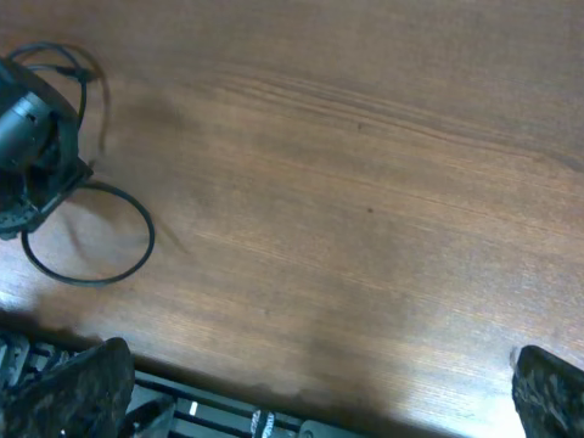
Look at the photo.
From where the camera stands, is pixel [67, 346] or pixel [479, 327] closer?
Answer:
pixel [479, 327]
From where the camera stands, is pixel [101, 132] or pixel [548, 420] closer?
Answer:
pixel [548, 420]
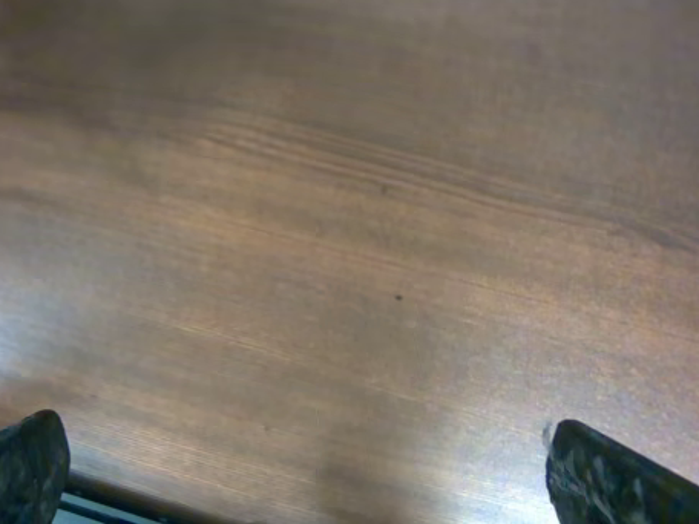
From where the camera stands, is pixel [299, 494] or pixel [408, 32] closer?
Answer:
pixel [299, 494]
